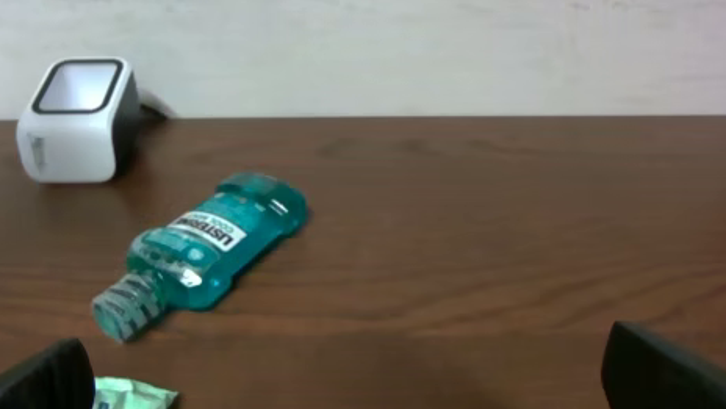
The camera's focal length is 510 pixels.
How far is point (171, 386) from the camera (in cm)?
29.1
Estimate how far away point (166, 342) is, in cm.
31.8
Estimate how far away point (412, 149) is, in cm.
54.8
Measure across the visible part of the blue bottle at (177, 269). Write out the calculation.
Actual span ≈ 17.6 cm
Edges: (97, 320), (298, 192)
Span in pixels = √((298 - 97)² + (320 - 192)²) = 238 px
